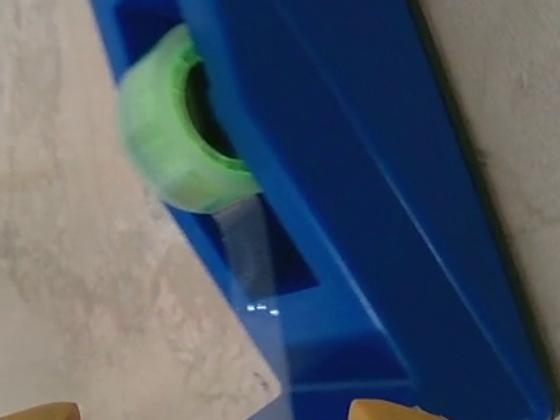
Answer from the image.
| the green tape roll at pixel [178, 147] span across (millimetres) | 21 |
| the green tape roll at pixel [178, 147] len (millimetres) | 39 |
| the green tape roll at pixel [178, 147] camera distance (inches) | 5.4 |
